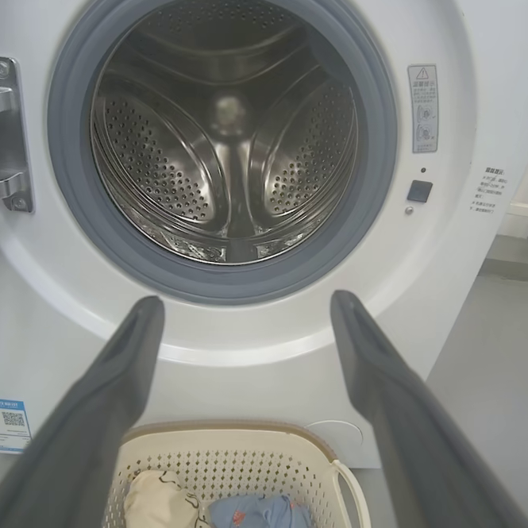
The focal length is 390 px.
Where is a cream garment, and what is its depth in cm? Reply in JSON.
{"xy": [160, 506], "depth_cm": 43.5}
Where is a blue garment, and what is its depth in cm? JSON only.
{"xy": [248, 510], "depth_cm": 49.4}
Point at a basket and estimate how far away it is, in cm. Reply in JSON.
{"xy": [235, 458], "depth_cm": 52.1}
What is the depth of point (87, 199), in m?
0.386
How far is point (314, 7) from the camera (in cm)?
32.1
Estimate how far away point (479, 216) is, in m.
0.406
